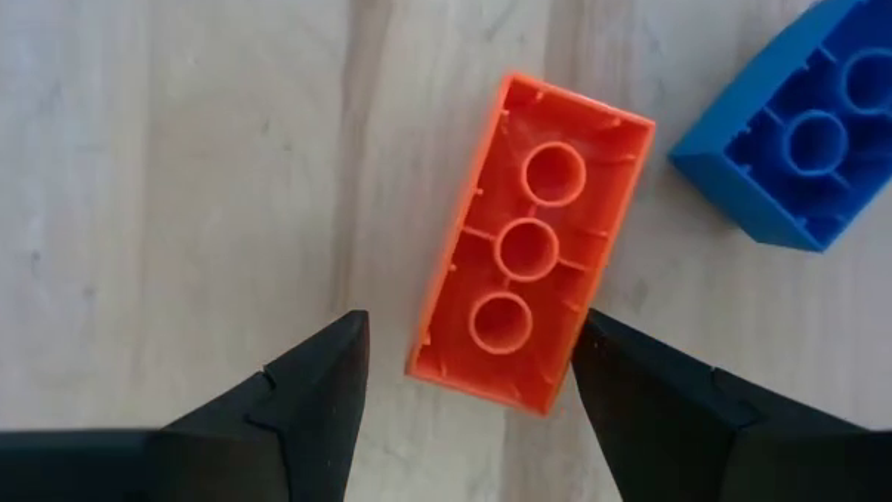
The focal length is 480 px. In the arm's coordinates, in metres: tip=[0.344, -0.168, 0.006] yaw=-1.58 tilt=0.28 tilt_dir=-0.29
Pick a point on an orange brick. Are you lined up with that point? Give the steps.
Orange brick: pixel (531, 242)
Spot straight below the gripper: (466, 324)
Offset right in the picture ~ 0.012 m
Offset up in the picture ~ 0.019 m
Picture right, in the arm's axes = (cos(yaw), sin(yaw)) = (cos(-1.58), sin(-1.58)) = (-0.009, -1.000)
Picture up, in the arm's axes = (-sin(yaw), cos(yaw)) = (1.000, -0.009)
Move = offset right * picture right + offset up * picture up = 0.012 * (-0.009, -1.000) + 0.019 * (1.000, -0.009) = (0.019, -0.012) m
Goal = tip + move = (0.344, -0.168) + (0.019, -0.012) = (0.363, -0.180) m
Distance to move = sqrt(0.019**2 + (-0.012)**2) = 0.022 m
Lined up (within 0.02 m)? 0.022 >= 0.02, so no
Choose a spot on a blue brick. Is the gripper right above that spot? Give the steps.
Blue brick: pixel (789, 120)
Spot straight below the gripper: (466, 324)
Offset right in the picture ~ 0.063 m
Offset up in the picture ~ 0.044 m
Picture right, in the arm's axes = (cos(yaw), sin(yaw)) = (cos(-1.58), sin(-1.58)) = (-0.009, -1.000)
Picture up, in the arm's axes = (-sin(yaw), cos(yaw)) = (1.000, -0.009)
Move = offset right * picture right + offset up * picture up = 0.063 * (-0.009, -1.000) + 0.044 * (1.000, -0.009) = (0.043, -0.063) m
Goal = tip + move = (0.344, -0.168) + (0.043, -0.063) = (0.387, -0.231) m
Distance to move = sqrt(0.043**2 + (-0.063)**2) = 0.076 m
Lined up (within 0.02 m)? 0.076 >= 0.02, so no
